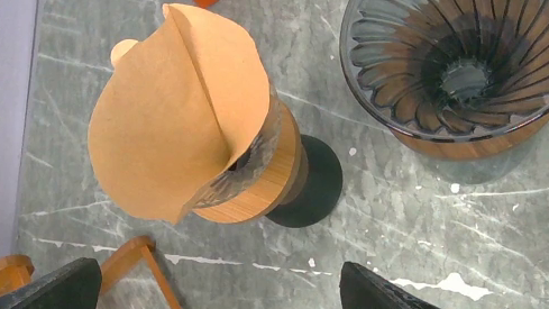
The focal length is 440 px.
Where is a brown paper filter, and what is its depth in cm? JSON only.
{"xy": [183, 103], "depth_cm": 26.6}
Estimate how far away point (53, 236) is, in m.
0.602
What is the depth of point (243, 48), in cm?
22.3
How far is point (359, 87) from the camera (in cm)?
21.3
